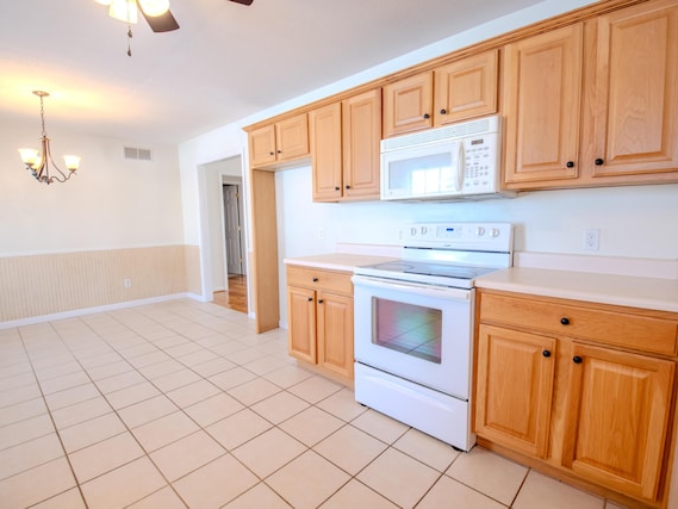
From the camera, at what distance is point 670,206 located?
1606 mm

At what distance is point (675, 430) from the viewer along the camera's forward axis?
1.24 meters

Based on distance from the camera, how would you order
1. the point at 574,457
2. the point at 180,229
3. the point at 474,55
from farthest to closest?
1. the point at 180,229
2. the point at 474,55
3. the point at 574,457

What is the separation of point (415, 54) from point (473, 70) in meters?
0.76

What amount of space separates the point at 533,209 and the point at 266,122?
93.6 inches

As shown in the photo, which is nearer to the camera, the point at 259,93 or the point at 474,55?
the point at 474,55

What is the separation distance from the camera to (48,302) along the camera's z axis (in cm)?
436

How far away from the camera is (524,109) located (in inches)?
68.3

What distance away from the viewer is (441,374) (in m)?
1.82

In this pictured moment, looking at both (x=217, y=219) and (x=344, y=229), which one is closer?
(x=344, y=229)

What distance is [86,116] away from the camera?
379 cm

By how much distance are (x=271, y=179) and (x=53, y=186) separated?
2.96 metres

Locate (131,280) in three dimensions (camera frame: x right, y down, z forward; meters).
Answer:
(-3.08, 0.39, 5.03)

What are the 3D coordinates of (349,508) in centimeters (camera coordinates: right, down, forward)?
(5, 112, 148)

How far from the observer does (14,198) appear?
405 cm

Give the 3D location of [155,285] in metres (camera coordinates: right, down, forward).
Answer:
(-2.86, 0.48, 5.28)

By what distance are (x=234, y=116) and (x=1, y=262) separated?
3.25 meters

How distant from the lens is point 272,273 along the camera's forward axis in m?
3.76

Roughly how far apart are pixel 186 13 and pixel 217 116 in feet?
6.77

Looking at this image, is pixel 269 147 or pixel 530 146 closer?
pixel 530 146

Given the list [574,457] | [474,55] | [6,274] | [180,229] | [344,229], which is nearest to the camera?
[574,457]

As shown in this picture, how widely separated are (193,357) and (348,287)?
1.79m

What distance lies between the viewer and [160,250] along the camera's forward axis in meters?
5.30
